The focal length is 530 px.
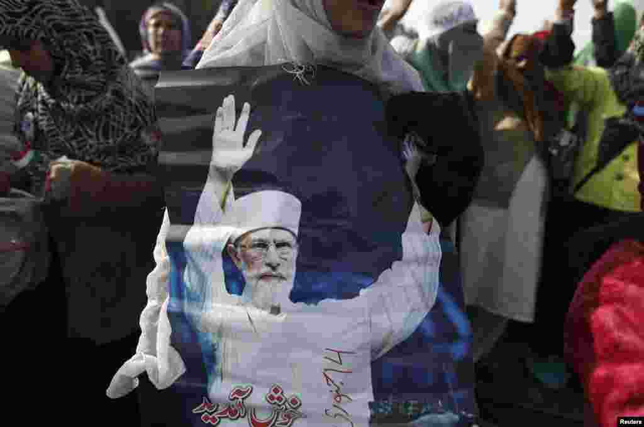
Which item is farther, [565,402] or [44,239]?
[565,402]

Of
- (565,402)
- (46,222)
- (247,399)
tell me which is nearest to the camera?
(247,399)

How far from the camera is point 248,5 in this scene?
1.40 meters

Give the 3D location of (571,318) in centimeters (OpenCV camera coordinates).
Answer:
(57, 24, 121)

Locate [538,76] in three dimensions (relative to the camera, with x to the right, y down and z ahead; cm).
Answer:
(115, -73, 282)

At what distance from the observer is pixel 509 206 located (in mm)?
2805

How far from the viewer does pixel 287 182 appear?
44.0 inches

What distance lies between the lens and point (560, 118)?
2.86 m

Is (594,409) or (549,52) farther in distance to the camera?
(549,52)

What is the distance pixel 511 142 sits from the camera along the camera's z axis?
279 cm

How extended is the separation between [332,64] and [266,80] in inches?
6.5

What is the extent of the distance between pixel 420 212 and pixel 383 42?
0.46m

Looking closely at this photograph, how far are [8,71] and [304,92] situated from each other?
1443 mm

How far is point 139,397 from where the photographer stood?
1.22m

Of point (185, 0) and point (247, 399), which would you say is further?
point (185, 0)

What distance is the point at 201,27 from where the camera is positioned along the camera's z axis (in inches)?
416

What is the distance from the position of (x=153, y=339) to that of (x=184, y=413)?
19 cm

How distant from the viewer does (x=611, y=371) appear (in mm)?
1061

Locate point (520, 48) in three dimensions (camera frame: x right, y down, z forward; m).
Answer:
(1.06, -0.89, 2.85)

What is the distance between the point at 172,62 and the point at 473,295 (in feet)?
7.99

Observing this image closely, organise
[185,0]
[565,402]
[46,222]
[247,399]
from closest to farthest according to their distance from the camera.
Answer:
[247,399]
[46,222]
[565,402]
[185,0]

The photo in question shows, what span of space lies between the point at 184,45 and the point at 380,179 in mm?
3021

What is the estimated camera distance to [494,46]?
120 inches
